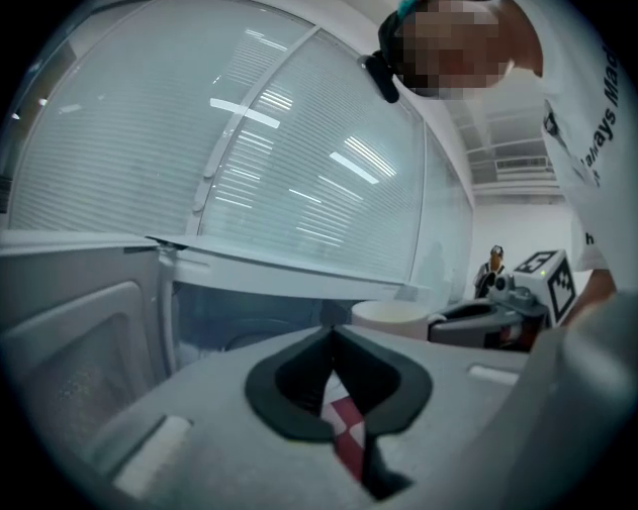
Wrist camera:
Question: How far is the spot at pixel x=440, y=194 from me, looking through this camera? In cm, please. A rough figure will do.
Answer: ~117 cm

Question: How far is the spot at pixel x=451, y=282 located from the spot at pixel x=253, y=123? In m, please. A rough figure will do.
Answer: ~2.44 m

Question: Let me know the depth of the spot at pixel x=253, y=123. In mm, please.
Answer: ~406 mm

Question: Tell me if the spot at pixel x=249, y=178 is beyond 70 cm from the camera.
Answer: No

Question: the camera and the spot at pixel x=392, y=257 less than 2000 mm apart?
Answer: Yes

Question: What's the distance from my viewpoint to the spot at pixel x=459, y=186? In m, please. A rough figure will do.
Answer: ~1.54 m

